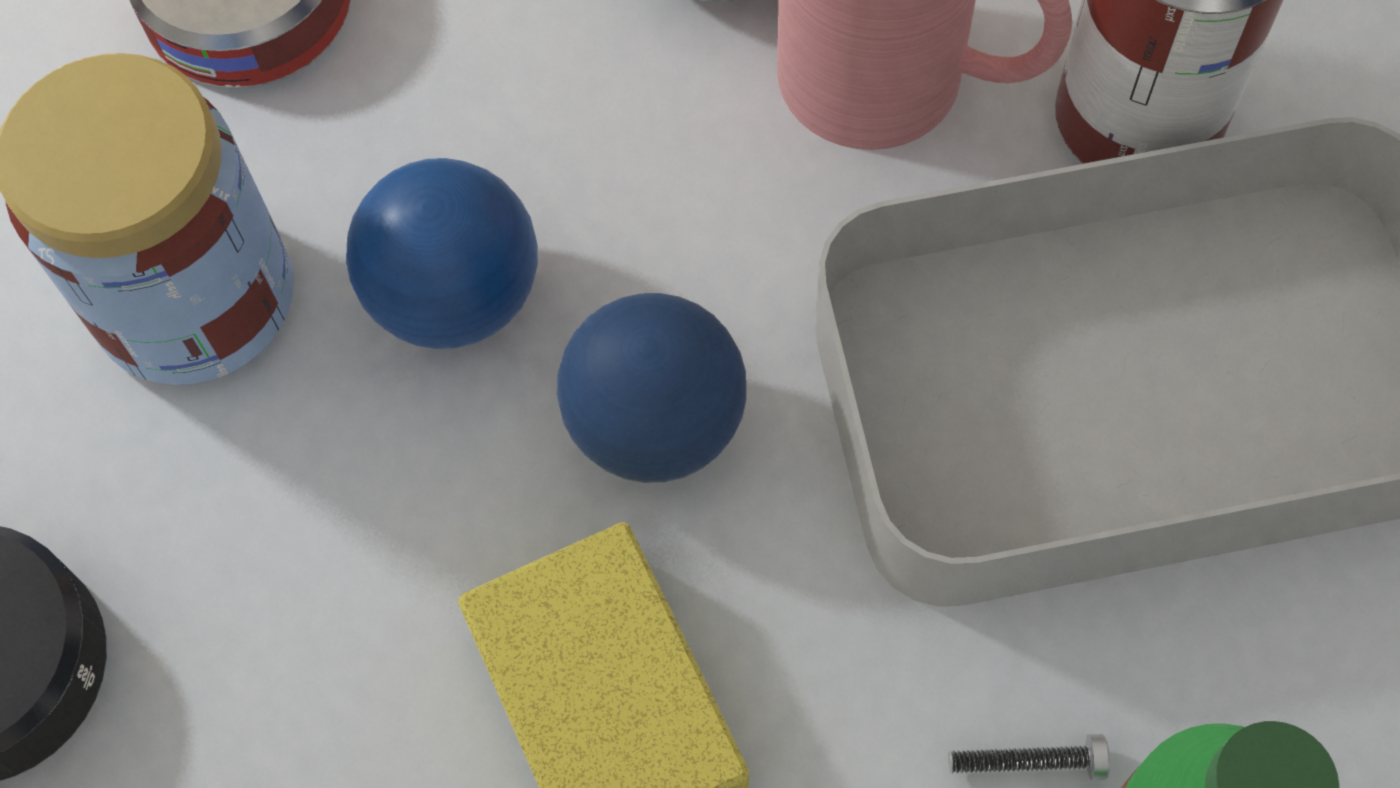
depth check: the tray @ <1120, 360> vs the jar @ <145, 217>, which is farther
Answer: The tray
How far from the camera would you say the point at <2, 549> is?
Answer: Roughly 25.4 inches
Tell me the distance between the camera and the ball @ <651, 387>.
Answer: Roughly 24.9 inches
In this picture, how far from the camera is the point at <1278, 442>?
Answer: Roughly 26.9 inches
